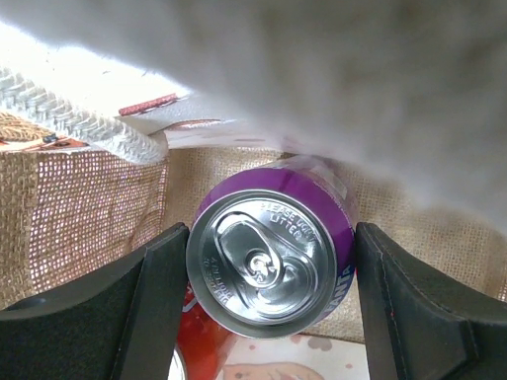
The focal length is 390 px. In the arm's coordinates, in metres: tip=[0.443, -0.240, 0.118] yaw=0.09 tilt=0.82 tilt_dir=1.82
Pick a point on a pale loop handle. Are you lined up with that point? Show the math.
Pale loop handle: at (61, 110)
Where the gripper would land if lowered straight down: (273, 231)
Gap right in the picture ≈ -0.031 m
Gap up in the picture ≈ 0.039 m
Picture right, in the arm's axes = (cos(yaw), sin(yaw)) = (cos(0.09), sin(0.09)) = (0.996, 0.090)
Picture up, in the arm's axes = (-sin(yaw), cos(yaw)) = (-0.090, 0.996)
Move = gap right * picture right + gap up * picture up = -0.031 * (0.996, 0.090) + 0.039 * (-0.090, 0.996) = (-0.034, 0.036) m
Goal = tip + move = (0.443, -0.240) + (-0.034, 0.036) = (0.409, -0.204) m
Length of the move = sqrt((-0.034)^2 + 0.036^2) = 0.050 m
Lined up (within 0.02 m)? 0.050 >= 0.02, so no
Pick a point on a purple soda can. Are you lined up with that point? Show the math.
Purple soda can: at (269, 263)
Where the gripper would land if lowered straight down: (273, 231)
Gap right in the picture ≈ 0.004 m
Gap up in the picture ≈ -0.004 m
Picture right, in the arm's axes = (cos(yaw), sin(yaw)) = (cos(0.09), sin(0.09)) = (0.996, 0.090)
Picture up, in the arm's axes = (-sin(yaw), cos(yaw)) = (-0.090, 0.996)
Move = gap right * picture right + gap up * picture up = 0.004 * (0.996, 0.090) + (-0.004) * (-0.090, 0.996) = (0.004, -0.004) m
Goal = tip + move = (0.443, -0.240) + (0.004, -0.004) = (0.447, -0.244) m
Length of the move = sqrt(0.004^2 + (-0.004)^2) = 0.006 m
Lined up (within 0.02 m)? 0.006 < 0.02, so yes
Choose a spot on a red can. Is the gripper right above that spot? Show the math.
Red can: at (205, 351)
Where the gripper would land if lowered straight down: (273, 231)
Gap right in the picture ≈ -0.028 m
Gap up in the picture ≈ -0.049 m
Picture right, in the arm's axes = (cos(yaw), sin(yaw)) = (cos(0.09), sin(0.09)) = (0.996, 0.090)
Picture up, in the arm's axes = (-sin(yaw), cos(yaw)) = (-0.090, 0.996)
Move = gap right * picture right + gap up * picture up = -0.028 * (0.996, 0.090) + (-0.049) * (-0.090, 0.996) = (-0.023, -0.051) m
Goal = tip + move = (0.443, -0.240) + (-0.023, -0.051) = (0.420, -0.291) m
Length of the move = sqrt((-0.023)^2 + (-0.051)^2) = 0.056 m
Lined up (within 0.02 m)? 0.056 >= 0.02, so no
